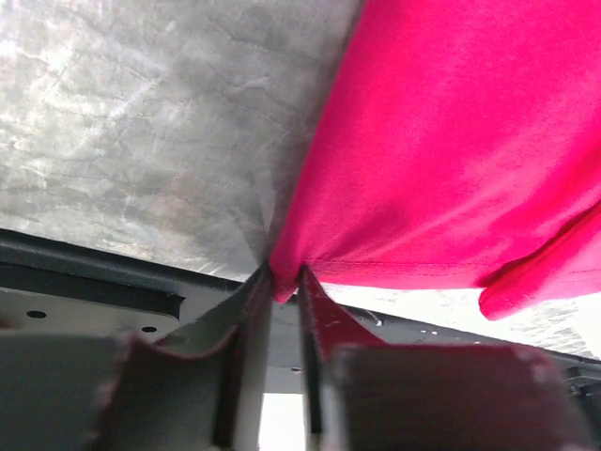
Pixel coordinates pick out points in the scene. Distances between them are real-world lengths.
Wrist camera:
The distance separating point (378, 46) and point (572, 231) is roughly 10.9 centimetres.
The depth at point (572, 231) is 13.5 centimetres.
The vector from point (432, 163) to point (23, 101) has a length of 10.4 centimetres.
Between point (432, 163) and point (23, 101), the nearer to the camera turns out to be point (23, 101).
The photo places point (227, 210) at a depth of 11.9 centimetres.
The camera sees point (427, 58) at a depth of 8.2 centimetres.
